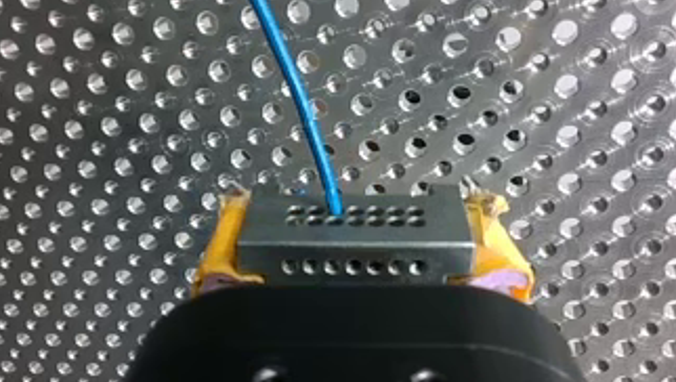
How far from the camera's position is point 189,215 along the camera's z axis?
305 mm

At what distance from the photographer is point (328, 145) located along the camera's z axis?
0.28 metres

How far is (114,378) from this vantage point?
0.36 metres

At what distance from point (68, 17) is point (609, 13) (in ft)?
0.73

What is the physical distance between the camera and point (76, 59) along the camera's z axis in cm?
28.8

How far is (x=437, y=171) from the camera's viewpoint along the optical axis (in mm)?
265

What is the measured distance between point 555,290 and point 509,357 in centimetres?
21.6

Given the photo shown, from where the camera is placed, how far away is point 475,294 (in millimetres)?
85

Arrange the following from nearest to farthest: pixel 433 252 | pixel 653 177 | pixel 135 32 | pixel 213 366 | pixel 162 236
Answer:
pixel 213 366, pixel 433 252, pixel 653 177, pixel 135 32, pixel 162 236

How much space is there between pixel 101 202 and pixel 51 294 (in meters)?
0.07

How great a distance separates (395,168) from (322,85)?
0.158ft

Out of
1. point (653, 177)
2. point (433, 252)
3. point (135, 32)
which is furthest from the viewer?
point (135, 32)

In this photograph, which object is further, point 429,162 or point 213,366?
point 429,162

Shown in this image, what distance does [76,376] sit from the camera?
373mm

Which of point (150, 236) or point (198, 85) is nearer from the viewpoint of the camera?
point (198, 85)

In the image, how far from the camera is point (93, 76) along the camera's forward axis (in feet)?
0.95

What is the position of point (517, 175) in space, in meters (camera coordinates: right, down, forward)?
(0.073, -0.006, 0.256)

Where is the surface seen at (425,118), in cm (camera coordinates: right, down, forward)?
(3.6, -3.0, 25.6)

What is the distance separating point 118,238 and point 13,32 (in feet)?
0.35

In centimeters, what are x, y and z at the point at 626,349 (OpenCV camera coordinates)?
(12.8, 7.0, 27.7)

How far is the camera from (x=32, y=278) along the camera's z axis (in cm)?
35.4

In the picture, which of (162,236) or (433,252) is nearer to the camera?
(433,252)

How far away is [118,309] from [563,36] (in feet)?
0.85
